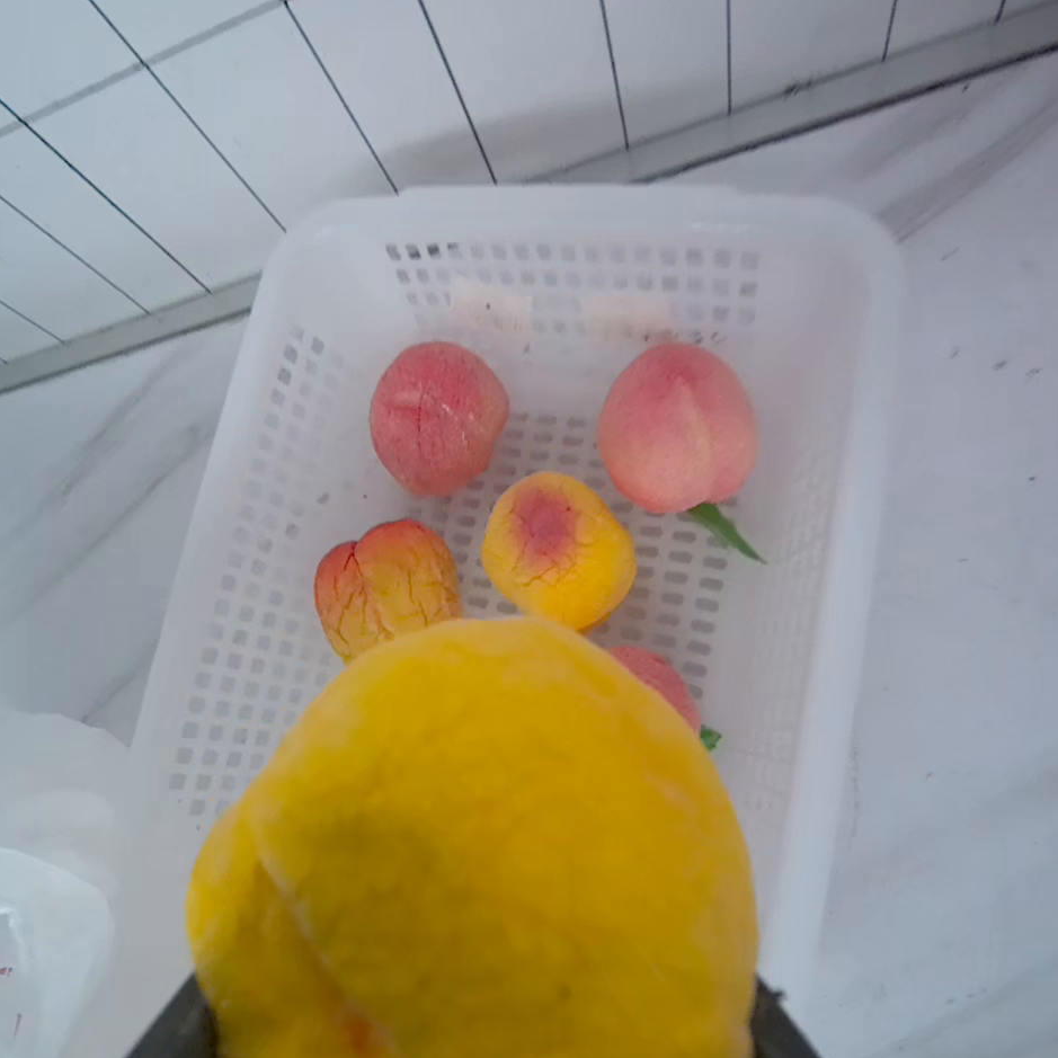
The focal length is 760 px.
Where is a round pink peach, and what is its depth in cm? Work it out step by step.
Pixel: (438, 409)
Edges: (386, 468), (488, 366)
Size in pixels = √((488 - 386)² + (468 - 366)²) = 144 px
Physical size ≈ 6.8 cm
Distance = focal length × physical size / size in pixels = 760 × 6.8 / 144 = 35.9 cm
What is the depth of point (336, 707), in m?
0.081
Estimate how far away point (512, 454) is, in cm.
40.8
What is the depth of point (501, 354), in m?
0.388
